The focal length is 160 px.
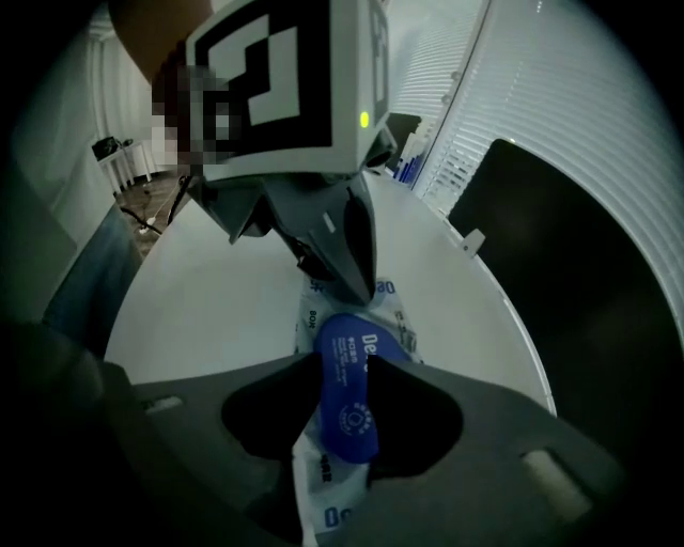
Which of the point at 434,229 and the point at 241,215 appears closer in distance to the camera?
the point at 241,215

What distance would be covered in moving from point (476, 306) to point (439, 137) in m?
0.50

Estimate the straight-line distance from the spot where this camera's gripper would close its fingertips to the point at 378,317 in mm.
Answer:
51

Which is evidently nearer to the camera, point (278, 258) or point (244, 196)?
point (244, 196)

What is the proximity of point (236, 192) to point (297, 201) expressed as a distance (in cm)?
3.0

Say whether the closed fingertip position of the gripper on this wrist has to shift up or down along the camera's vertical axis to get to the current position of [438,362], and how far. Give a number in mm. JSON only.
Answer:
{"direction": "down", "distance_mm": 42}

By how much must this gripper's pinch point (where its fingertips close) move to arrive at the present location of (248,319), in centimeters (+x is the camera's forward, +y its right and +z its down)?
(3.0, -8.4, -0.8)

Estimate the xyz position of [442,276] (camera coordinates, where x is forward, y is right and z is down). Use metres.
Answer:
(0.237, 0.159, 0.006)

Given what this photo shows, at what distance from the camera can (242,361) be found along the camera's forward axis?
112 millimetres

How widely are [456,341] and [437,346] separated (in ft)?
0.11

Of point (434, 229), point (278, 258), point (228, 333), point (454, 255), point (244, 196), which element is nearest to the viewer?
point (244, 196)

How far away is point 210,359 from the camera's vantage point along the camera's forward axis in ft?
0.34

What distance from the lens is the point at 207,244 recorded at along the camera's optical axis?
18.0 cm

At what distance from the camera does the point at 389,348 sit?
4.13 inches

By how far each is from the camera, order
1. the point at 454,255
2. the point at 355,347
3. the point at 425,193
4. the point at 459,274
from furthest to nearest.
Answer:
the point at 425,193 → the point at 454,255 → the point at 459,274 → the point at 355,347

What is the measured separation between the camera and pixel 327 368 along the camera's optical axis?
0.305ft

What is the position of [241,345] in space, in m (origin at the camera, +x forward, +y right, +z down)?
(0.120, -0.091, 0.064)

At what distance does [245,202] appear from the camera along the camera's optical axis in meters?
0.07

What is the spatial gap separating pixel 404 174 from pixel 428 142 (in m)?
0.14

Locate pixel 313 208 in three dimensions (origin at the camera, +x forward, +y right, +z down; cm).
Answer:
(8.7, -1.7, -3.6)

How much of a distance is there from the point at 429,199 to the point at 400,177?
0.436ft

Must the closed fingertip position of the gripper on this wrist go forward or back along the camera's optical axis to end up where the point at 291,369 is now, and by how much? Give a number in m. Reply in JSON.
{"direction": "back", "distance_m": 0.052}

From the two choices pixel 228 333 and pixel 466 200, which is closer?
pixel 228 333

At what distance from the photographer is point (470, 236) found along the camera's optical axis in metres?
0.31

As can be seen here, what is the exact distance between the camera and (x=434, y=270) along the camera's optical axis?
0.787 feet

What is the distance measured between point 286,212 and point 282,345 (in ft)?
0.37

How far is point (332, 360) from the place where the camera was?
0.10m
